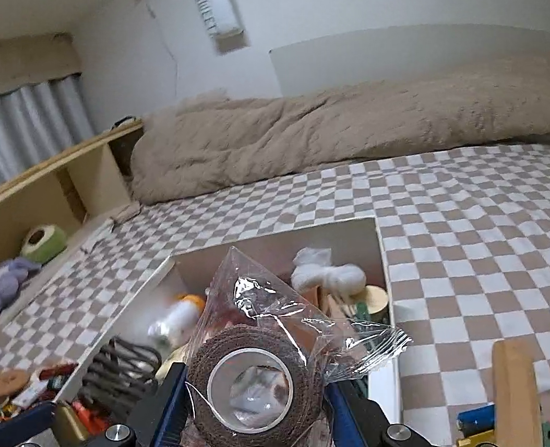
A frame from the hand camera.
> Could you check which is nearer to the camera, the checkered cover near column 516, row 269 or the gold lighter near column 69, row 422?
The gold lighter.
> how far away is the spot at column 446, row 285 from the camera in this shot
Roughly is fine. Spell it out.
Thirty-six centimetres.
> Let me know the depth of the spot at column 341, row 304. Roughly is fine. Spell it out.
Twenty-nine centimetres.
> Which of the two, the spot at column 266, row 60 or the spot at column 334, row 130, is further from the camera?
The spot at column 266, row 60.
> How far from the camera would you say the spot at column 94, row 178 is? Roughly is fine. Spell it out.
One hundred eight centimetres.
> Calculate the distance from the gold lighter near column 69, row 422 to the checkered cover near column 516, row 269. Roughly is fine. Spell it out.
Fifty centimetres.
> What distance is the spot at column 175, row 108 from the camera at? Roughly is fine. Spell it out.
One hundred thirteen centimetres.
